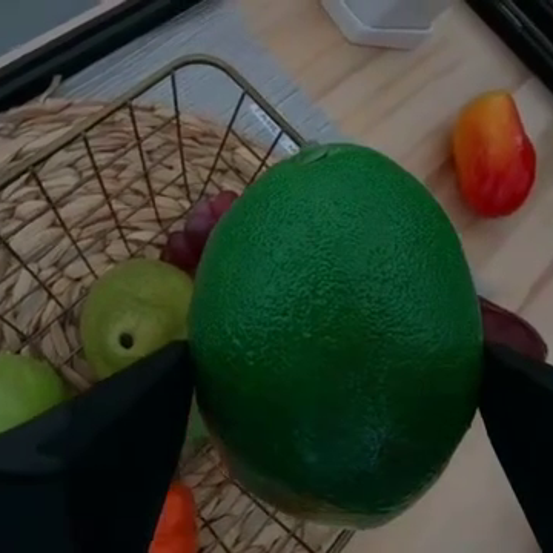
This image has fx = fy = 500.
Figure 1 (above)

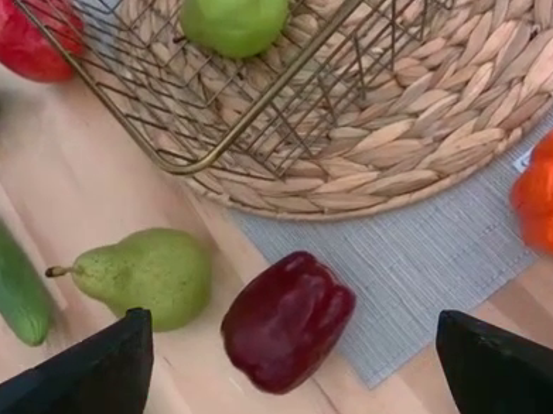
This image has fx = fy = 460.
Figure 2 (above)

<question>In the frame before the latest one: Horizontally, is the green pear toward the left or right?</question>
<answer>Left.</answer>
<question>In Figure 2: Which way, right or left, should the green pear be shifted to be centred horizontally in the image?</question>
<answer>Right.</answer>
